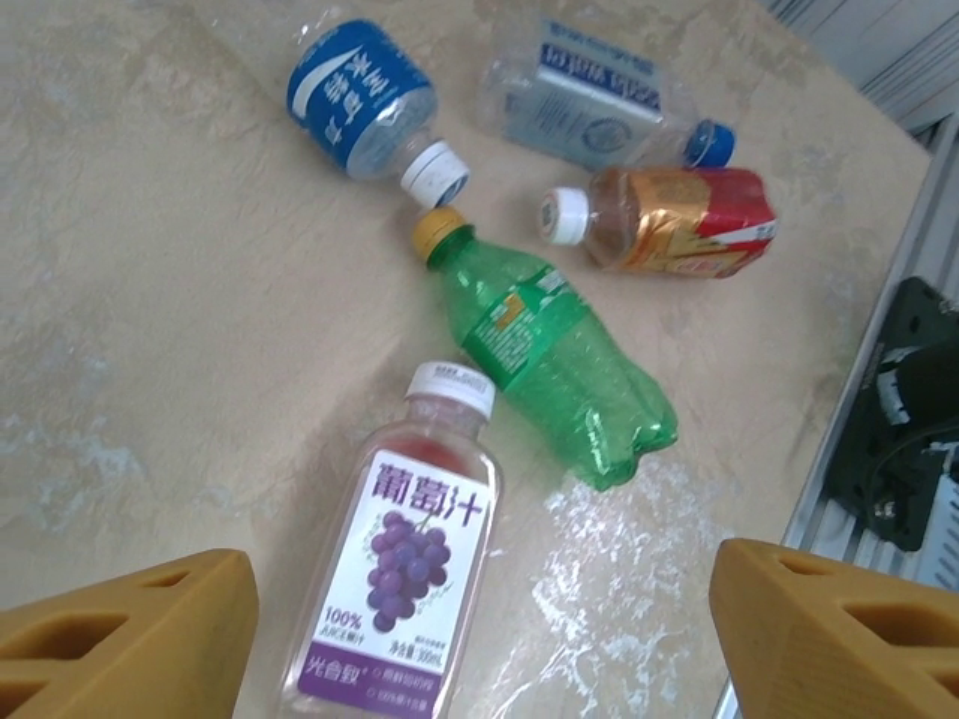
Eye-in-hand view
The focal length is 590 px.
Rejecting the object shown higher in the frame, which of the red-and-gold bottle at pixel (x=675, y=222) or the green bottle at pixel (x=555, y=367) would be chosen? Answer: the green bottle
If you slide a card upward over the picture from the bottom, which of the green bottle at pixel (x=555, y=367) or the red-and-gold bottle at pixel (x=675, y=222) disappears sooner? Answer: the green bottle
